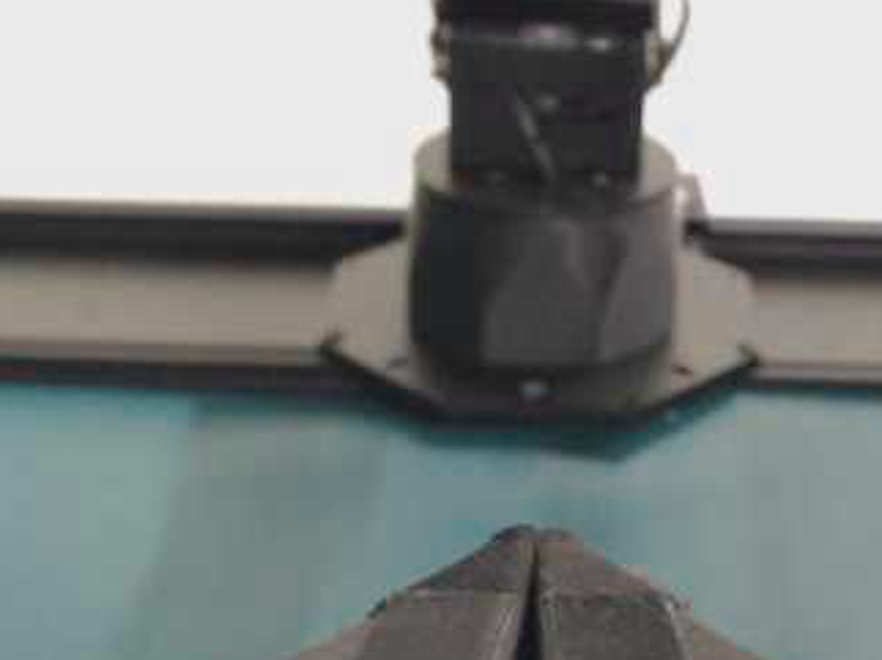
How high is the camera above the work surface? 361 mm
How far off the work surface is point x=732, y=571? 0 mm
